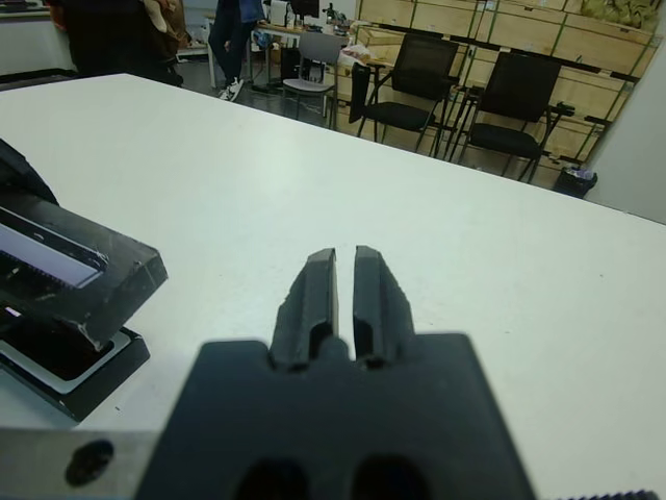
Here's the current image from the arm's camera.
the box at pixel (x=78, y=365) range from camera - 6.4 in
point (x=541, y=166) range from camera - 95.6 in
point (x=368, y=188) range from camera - 17.2 in
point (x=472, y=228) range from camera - 15.1 in
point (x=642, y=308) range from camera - 11.9 in
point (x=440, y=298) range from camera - 10.9 in
